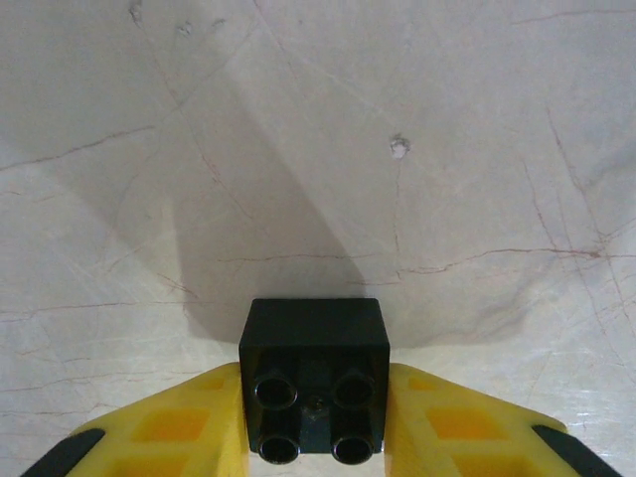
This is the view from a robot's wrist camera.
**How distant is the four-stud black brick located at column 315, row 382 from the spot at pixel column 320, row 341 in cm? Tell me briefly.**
Somewhere around 0.9cm.

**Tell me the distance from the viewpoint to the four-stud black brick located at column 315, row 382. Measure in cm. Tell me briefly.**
Around 8.3cm.

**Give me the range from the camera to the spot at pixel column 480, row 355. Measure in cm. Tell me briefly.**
Around 10.4cm.

